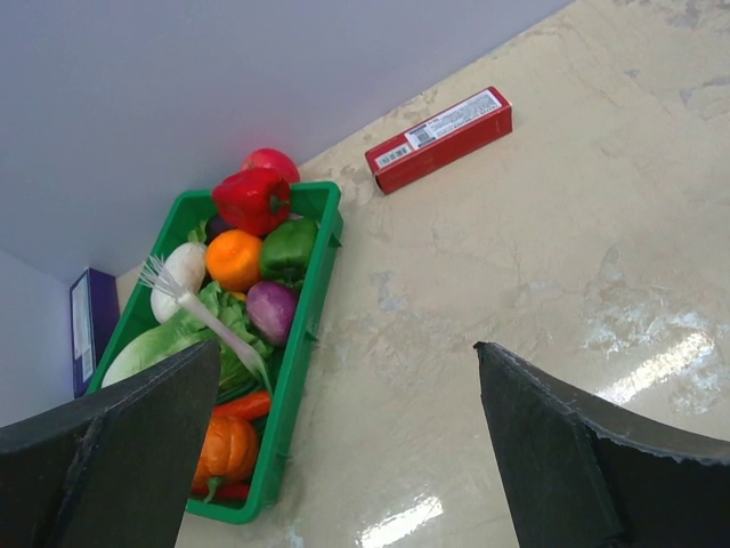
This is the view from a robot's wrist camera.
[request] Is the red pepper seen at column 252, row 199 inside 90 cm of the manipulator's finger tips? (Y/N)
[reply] Y
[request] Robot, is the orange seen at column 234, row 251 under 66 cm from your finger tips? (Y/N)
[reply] Y
